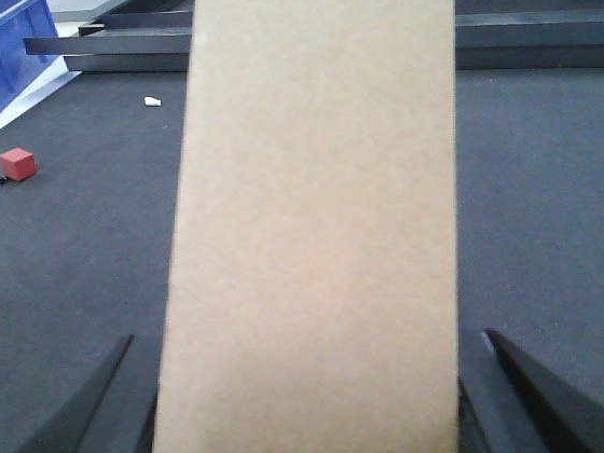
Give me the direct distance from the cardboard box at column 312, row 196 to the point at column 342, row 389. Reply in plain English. Measured in 3D, the distance from the cardboard box at column 312, row 196 to the point at column 342, row 389 is 3.3 centimetres.
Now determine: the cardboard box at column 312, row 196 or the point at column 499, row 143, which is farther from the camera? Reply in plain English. Looking at the cardboard box at column 312, row 196 and the point at column 499, row 143, the one further back is the point at column 499, row 143.
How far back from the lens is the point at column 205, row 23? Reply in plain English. From where the picture was taken, the point at column 205, row 23 is about 9.8 centimetres away.
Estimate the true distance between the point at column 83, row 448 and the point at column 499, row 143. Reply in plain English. The point at column 499, row 143 lies at a distance from the point at column 83, row 448 of about 75.7 centimetres.
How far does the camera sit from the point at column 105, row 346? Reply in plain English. The z-distance from the camera to the point at column 105, row 346 is 53.7 centimetres.
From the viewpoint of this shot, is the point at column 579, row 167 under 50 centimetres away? No.
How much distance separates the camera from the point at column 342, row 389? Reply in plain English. As far as I can tell, the point at column 342, row 389 is 8.8 centimetres from the camera.
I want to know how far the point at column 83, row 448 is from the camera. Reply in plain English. The camera depth at the point at column 83, row 448 is 7.6 centimetres.
